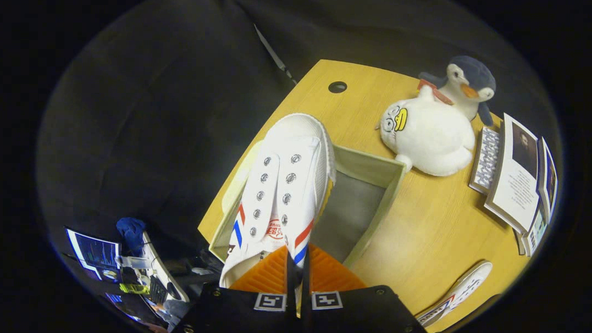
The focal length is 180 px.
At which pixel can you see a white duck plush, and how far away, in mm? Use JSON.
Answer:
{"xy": [430, 134], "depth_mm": 242}

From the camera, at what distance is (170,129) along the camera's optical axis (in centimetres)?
64.9

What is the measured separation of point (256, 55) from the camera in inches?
29.25

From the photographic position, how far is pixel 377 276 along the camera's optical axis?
0.27 metres

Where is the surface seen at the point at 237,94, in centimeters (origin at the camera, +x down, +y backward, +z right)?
(-42.0, -81.8, -29.5)

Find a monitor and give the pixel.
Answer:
(95, 252)

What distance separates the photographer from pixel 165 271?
542 millimetres

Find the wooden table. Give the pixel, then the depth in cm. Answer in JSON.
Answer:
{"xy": [436, 228], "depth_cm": 26.1}

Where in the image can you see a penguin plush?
(466, 82)

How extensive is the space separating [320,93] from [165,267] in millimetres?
1097

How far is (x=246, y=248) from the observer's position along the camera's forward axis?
5.18 inches

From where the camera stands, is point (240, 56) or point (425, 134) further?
point (240, 56)

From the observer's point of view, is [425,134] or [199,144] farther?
[199,144]

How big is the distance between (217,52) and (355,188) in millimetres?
825

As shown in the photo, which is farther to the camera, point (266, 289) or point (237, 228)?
point (237, 228)

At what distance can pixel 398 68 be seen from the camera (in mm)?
450

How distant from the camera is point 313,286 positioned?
0.08 m

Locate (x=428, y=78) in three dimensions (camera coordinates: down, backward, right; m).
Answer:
(-0.227, -0.267, 0.287)

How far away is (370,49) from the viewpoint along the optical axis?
17.77 inches

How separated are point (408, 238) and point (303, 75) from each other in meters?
0.96

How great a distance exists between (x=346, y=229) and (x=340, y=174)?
0.14m

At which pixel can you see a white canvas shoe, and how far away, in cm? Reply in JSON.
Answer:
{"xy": [278, 189], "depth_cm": 13.8}

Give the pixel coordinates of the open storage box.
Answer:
(392, 181)
